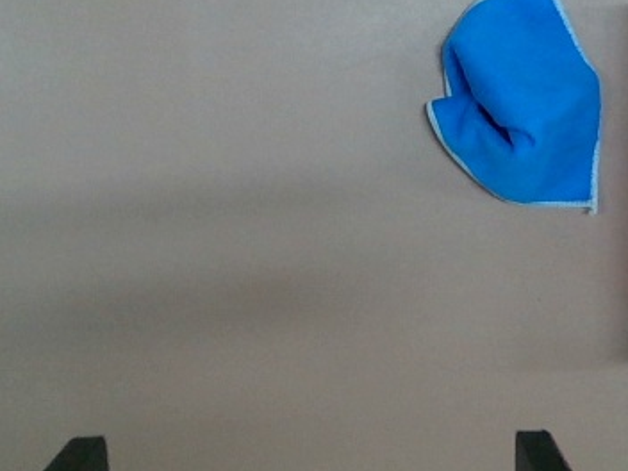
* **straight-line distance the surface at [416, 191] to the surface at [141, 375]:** 0.320 meters
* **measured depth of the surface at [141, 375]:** 0.691 meters
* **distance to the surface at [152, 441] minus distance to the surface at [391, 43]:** 0.103 meters
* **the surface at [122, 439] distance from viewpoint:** 0.709 meters
